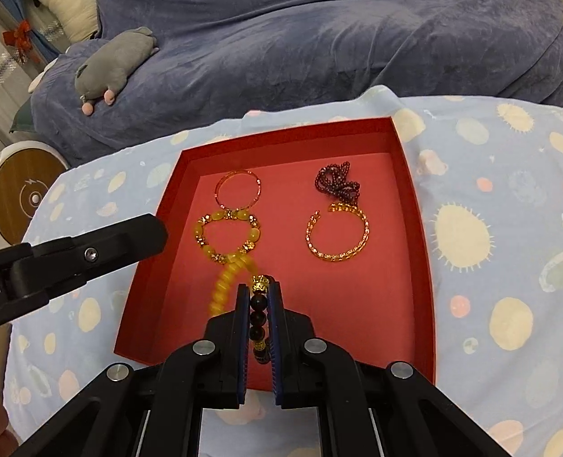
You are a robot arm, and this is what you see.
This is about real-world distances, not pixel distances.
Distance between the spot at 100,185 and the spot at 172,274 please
0.289 m
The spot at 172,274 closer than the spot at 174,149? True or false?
True
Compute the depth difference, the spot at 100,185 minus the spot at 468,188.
0.189 m
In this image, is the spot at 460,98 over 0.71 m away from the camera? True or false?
False
